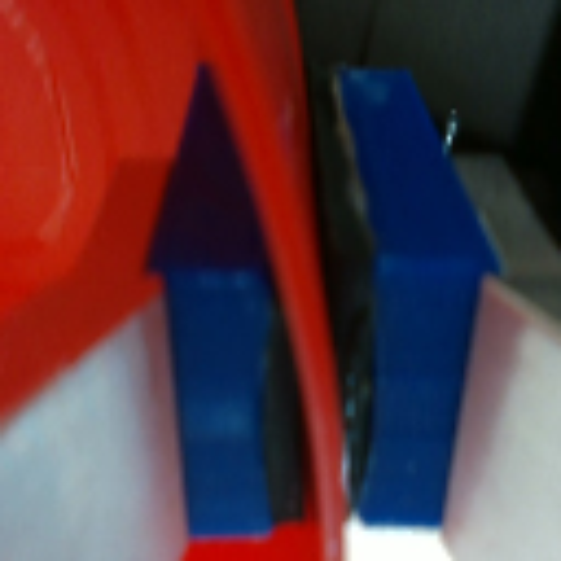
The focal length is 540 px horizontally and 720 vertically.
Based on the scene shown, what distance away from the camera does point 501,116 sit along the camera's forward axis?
30.4 centimetres

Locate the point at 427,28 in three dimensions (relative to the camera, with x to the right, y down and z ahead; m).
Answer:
(0.080, -0.102, 0.298)

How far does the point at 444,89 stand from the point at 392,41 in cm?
3.6

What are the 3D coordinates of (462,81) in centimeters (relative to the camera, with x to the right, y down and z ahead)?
(10.0, -8.2, 30.3)

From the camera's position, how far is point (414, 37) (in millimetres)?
300

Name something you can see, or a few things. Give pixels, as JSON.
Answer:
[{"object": "orange-red bowl", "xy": [98, 199]}]

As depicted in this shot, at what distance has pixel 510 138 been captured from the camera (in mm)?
306

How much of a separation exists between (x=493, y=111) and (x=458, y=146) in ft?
0.07

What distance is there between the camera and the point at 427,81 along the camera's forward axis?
30.5cm

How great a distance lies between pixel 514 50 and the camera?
0.29 metres

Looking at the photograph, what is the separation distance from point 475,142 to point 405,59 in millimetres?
54

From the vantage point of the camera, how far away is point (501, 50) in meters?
0.30

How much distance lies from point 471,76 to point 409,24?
0.133ft

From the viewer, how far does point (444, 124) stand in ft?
1.02

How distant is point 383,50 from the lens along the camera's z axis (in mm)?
304
